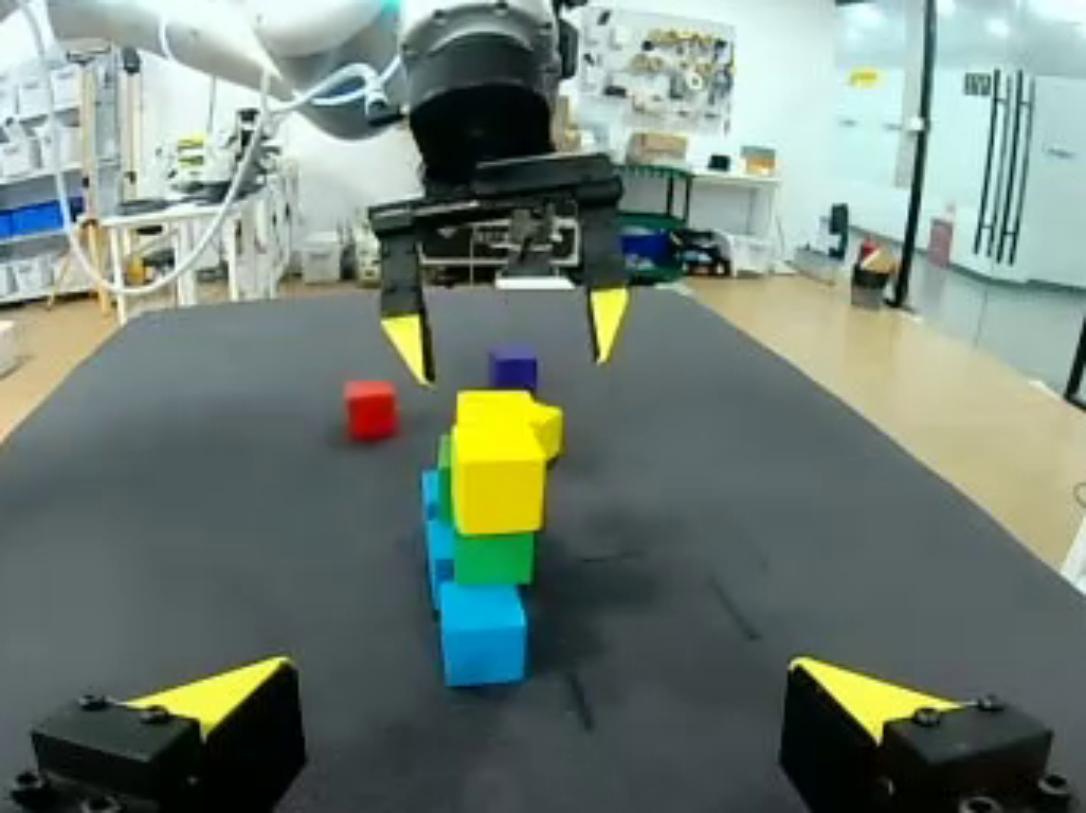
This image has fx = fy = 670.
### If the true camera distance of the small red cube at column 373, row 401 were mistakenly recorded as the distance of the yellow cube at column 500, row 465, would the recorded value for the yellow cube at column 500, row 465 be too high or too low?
too high

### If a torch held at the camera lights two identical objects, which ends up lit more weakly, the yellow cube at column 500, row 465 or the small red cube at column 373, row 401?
the small red cube

